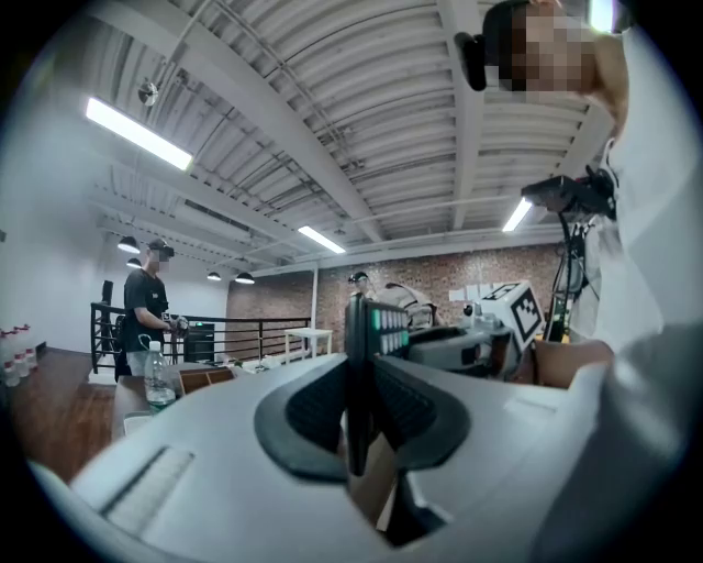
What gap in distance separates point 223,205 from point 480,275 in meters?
5.164

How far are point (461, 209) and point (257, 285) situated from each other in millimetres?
6528

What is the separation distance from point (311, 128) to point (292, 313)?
4632mm

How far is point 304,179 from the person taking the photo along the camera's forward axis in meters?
2.217

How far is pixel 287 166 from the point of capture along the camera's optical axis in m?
1.931

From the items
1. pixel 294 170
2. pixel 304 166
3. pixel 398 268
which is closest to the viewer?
pixel 304 166

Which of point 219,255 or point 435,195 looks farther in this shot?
point 219,255

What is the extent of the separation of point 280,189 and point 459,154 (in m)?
2.590

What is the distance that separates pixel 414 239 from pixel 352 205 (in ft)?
5.125

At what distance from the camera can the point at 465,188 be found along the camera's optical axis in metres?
1.851

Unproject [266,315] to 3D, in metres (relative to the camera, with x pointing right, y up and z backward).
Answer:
(-3.019, -1.362, -5.268)

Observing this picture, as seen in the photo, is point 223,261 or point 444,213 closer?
point 444,213

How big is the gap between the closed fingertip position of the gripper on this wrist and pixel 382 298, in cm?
79.4

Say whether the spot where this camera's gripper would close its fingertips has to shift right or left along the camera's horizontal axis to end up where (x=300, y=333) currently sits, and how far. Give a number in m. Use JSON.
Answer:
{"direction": "left", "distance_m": 1.087}

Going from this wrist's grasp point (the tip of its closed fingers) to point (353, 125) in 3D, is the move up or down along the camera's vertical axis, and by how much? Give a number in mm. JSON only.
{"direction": "up", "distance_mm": 1668}

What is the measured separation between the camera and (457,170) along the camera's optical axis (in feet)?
5.865

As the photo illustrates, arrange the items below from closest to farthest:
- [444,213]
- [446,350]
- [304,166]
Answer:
[446,350] → [304,166] → [444,213]

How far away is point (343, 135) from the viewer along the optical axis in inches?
60.24

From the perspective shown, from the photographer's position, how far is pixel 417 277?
3.659 m

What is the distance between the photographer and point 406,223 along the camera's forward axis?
11.472 ft

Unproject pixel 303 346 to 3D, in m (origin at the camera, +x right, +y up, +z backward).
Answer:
(-1.229, -1.756, -3.804)

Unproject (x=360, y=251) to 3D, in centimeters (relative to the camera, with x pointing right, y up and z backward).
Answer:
(18.1, 61.5, -410.4)

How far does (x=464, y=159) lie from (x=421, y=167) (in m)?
0.644

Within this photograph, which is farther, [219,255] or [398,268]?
[219,255]

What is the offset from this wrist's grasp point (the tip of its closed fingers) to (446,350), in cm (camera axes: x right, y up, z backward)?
(8.9, -2.4, -4.1)

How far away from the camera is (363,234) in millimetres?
3994

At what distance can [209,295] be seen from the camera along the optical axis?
15.894 feet
